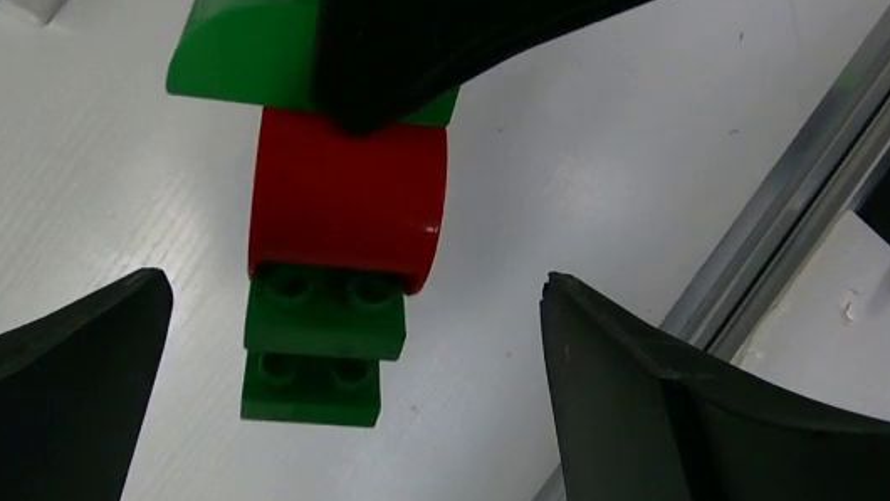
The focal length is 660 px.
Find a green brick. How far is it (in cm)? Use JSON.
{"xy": [286, 387], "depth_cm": 14.3}
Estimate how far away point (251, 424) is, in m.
0.33
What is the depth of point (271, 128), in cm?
10.7
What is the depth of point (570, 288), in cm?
12.9
